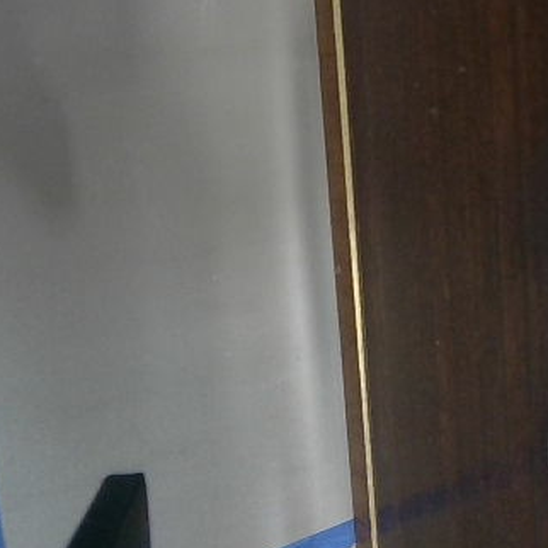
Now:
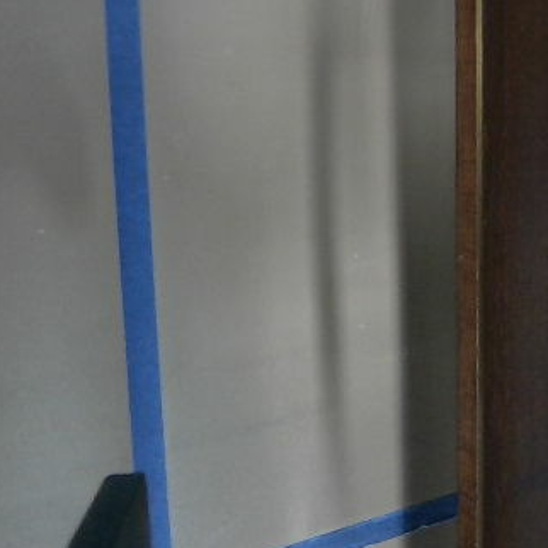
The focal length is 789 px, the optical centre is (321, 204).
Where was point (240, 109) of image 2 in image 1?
[59, 127]
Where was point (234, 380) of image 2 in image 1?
[77, 427]
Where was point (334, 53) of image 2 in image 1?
[170, 55]
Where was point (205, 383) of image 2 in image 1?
[41, 435]
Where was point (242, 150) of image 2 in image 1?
[65, 173]
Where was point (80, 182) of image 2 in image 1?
out of view
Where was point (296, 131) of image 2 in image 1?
[131, 147]
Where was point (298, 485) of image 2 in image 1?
[165, 532]
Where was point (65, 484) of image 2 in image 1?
out of view
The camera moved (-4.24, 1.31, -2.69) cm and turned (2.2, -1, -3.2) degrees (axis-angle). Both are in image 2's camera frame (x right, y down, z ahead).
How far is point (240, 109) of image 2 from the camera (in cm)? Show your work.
Match in image 1: (59, 127)
Lens distortion: small
Without the rotation = (59, 127) rotated by (-2.2, 1, 3.2) degrees = (79, 144)
Shift in x = 79 - 240 = -161 px
Pixels from centre = 79 - 321 = -242 px
Depth = (focal length × move right - pixels from centre × move ahead) / shift = (789 × (-4.24) - (-242) × (-2.69)) / (-161) = (-3345.36 - 650.98) / (-161) = -3996.34 / (-161) = 24.8 cm
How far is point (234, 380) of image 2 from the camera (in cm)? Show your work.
Match in image 1: (77, 427)
Lens distortion: small
Without the rotation = (77, 427) rotated by (-2.2, 1, 3.2) degrees = (76, 445)
Shift in x = 76 - 234 = -158 px
Pixels from centre = 76 - 321 = -245 px
Depth = (focal length × move right - pixels from centre × move ahead) / shift = (789 × (-4.24) - (-245) × (-2.69)) / (-158) = (-3345.36 - 659.05) / (-158) = -4004.41 / (-158) = 25.3 cm
